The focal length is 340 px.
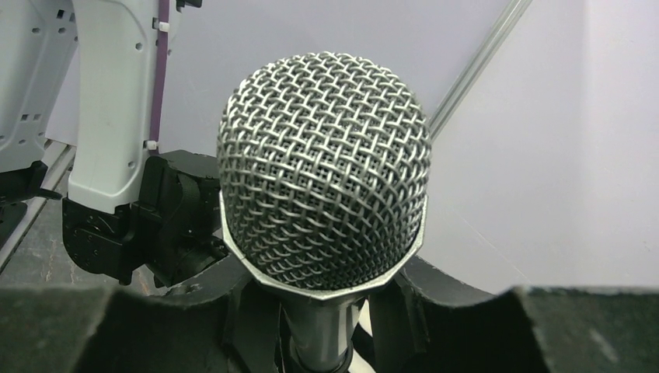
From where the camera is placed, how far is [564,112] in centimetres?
63.4

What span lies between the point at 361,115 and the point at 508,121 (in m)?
0.77

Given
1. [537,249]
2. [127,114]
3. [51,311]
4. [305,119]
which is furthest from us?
[537,249]

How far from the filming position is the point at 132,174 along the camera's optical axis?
27.4 centimetres

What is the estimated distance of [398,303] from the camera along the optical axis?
76 mm

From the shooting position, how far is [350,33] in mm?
690

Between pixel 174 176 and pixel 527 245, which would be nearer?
pixel 174 176

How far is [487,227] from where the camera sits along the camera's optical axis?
0.70m

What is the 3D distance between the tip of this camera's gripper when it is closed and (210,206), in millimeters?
151

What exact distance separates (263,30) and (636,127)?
659 millimetres

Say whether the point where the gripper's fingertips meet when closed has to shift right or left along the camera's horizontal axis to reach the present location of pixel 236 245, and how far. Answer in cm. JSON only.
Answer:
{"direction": "left", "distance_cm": 2.0}

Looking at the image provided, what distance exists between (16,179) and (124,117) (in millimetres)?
196

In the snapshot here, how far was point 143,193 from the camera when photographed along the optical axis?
27.9cm

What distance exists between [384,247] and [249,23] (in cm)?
65.1

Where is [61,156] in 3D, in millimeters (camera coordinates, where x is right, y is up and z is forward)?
(-476, 55, 594)

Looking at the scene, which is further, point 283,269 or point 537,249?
point 537,249

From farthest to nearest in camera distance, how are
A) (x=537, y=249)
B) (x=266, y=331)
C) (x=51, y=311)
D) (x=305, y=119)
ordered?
(x=537, y=249), (x=266, y=331), (x=305, y=119), (x=51, y=311)

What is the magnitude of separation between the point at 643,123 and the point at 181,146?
0.83 metres

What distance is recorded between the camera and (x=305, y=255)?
75 mm

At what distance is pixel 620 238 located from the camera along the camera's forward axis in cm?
51.7

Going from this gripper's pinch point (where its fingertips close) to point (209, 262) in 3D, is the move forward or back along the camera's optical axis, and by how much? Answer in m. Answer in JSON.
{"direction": "forward", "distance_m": 0.120}

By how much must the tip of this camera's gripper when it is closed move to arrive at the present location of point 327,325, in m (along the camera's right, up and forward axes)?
(0.001, -0.024, -0.049)

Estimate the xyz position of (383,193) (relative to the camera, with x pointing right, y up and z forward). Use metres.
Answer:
(0.011, -0.001, 0.069)

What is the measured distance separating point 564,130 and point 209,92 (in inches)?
27.05

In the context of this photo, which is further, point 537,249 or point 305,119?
point 537,249

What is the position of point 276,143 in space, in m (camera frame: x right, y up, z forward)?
(-0.010, 0.009, 0.067)

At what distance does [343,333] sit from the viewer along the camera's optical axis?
108mm
